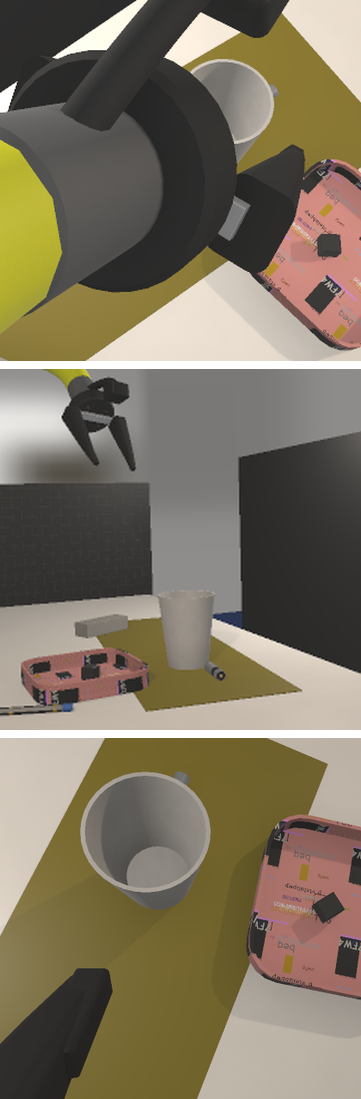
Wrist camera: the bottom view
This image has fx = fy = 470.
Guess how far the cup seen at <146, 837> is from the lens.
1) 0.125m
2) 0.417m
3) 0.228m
2)
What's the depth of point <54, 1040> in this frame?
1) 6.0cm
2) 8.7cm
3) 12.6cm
2)
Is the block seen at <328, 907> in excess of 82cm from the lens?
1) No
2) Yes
1)
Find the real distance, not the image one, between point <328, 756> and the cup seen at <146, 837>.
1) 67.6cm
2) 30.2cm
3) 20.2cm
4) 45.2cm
3)
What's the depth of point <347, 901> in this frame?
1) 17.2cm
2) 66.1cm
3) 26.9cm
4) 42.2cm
4)
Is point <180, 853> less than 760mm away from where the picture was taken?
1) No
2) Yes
2)
